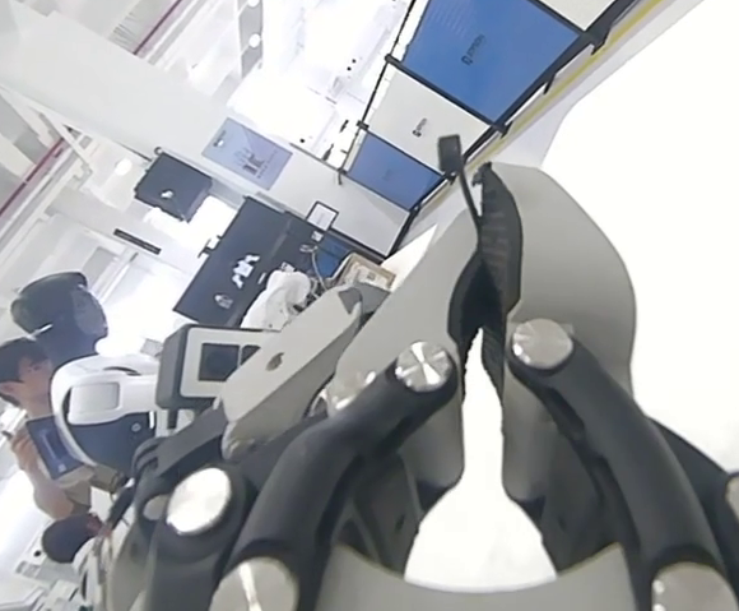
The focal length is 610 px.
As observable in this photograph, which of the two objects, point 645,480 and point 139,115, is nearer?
point 645,480

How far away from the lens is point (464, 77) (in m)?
3.709

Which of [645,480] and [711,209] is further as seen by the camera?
[711,209]

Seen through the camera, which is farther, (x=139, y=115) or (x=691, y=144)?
(x=139, y=115)

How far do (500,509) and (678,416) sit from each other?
0.172m

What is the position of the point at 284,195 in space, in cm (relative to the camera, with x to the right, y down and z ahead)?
(-69.8, -106.9, 555.9)

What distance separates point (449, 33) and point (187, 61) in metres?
3.976

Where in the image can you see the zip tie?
(458, 169)

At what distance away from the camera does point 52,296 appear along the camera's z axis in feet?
5.595

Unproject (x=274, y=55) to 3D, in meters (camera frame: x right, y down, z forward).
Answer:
(-0.958, -2.759, 6.266)

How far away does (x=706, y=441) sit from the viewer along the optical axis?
0.817 ft

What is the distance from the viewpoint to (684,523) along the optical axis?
6.9 centimetres

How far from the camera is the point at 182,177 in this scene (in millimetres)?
5509

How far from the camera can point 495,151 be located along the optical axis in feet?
13.080

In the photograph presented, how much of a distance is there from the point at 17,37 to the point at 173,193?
67.91 inches

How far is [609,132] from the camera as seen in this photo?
1.691ft

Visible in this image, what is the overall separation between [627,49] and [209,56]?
522.7cm

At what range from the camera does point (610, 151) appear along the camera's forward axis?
0.494m
